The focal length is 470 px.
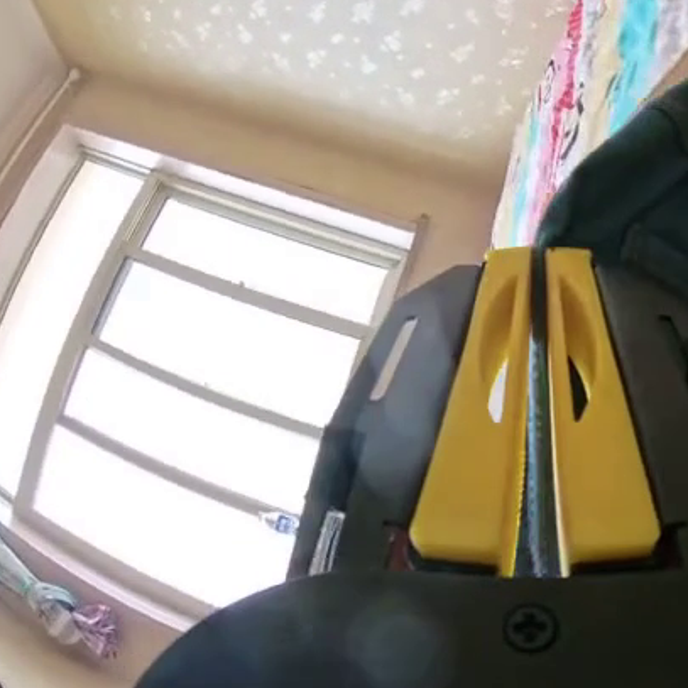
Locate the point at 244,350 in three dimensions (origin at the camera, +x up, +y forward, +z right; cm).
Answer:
(-3.6, 222.3, -45.4)

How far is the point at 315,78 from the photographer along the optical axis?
1.780 meters

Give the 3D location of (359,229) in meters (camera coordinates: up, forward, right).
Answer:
(0.518, 2.171, 0.056)

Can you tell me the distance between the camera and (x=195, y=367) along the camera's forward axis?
7.319 feet

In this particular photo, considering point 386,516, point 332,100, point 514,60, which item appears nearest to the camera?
point 386,516

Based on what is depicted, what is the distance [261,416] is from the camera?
6.920 ft

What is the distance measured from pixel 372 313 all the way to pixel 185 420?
97.4 centimetres

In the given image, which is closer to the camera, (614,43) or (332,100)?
(614,43)

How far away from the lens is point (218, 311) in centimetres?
228.9

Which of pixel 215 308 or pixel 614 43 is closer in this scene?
pixel 614 43

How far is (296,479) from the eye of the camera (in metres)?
2.044

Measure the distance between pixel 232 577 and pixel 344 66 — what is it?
81.34 inches

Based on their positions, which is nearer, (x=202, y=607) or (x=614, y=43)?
(x=614, y=43)

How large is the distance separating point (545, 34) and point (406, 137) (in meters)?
0.830

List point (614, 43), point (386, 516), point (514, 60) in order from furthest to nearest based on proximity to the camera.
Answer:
point (514, 60) > point (614, 43) > point (386, 516)

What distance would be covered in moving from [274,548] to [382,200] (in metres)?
1.543

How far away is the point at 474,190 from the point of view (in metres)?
2.007

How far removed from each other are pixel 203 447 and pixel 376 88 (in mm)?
1641

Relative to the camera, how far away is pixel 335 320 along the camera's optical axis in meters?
2.176

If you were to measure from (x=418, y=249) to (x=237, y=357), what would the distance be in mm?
944

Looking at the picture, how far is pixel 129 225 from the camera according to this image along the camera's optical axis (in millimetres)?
2432

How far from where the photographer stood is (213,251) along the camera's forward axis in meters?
2.390

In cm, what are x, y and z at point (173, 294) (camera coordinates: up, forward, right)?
(21.0, 234.7, -84.2)
